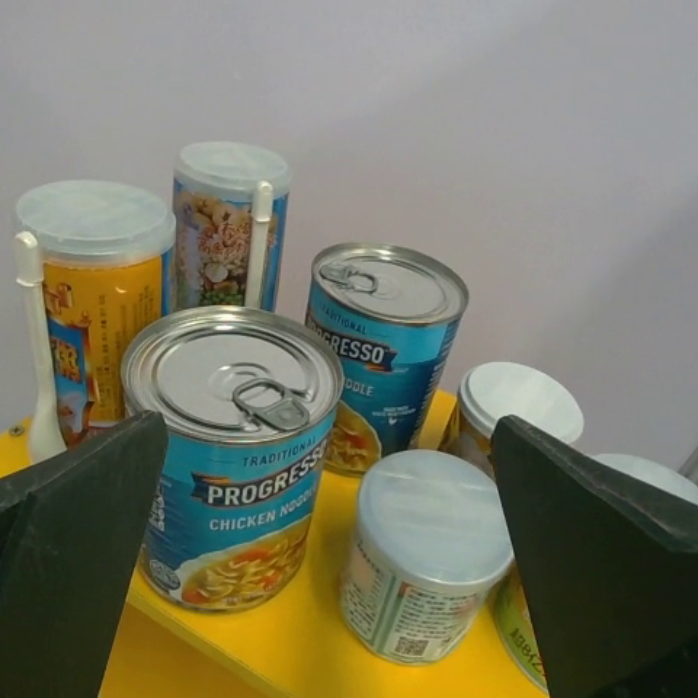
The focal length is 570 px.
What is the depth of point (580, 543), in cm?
9.7
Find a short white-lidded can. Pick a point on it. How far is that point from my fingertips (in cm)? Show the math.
Where the fingertips would meet: at (321, 428), depth ≈ 14.9 cm
Short white-lidded can: at (431, 548), depth ≈ 21.8 cm
Ahead = object depth - fingertip depth = 21.8 - 14.9 = 6.9 cm
Right of the fingertips ≈ 4.0 cm
Down from the fingertips ≈ 5.5 cm
Distance = √(ahead² + right² + down²) = √(6.9² + 4.0² + 5.5²) = 9.7 cm
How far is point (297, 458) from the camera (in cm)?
21.0
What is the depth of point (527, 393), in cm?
30.2
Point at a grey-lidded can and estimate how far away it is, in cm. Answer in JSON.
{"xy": [243, 384], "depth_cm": 21.9}
